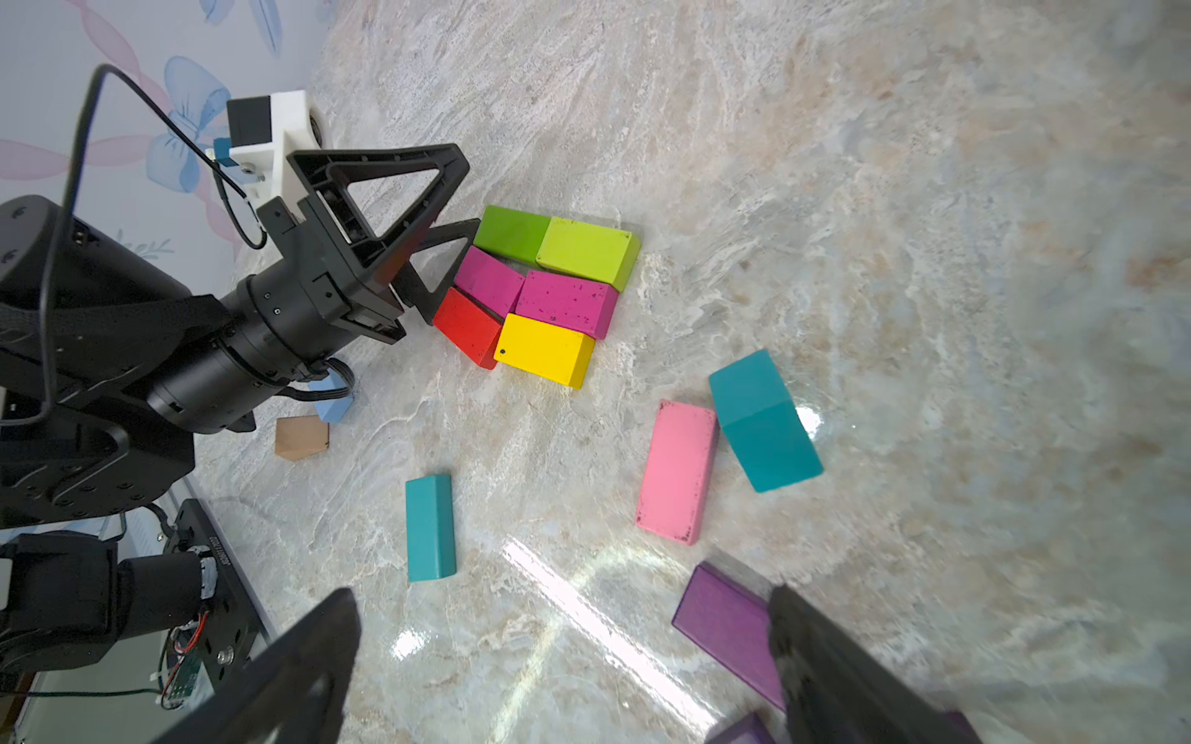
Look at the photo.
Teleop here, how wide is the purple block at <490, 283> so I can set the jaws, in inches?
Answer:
1.2
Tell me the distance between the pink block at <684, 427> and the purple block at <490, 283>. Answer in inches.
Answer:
6.2
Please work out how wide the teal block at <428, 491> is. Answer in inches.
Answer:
1.2
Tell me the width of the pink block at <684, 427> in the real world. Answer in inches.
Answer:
1.2
